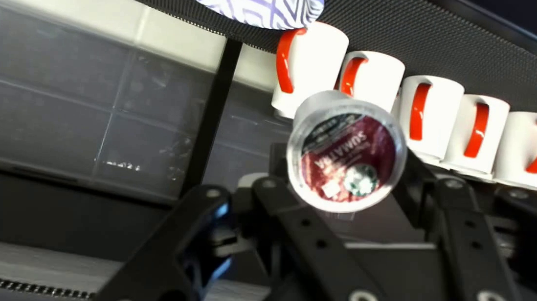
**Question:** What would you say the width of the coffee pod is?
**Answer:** 48 millimeters

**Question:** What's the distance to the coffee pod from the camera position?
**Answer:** 143 millimeters

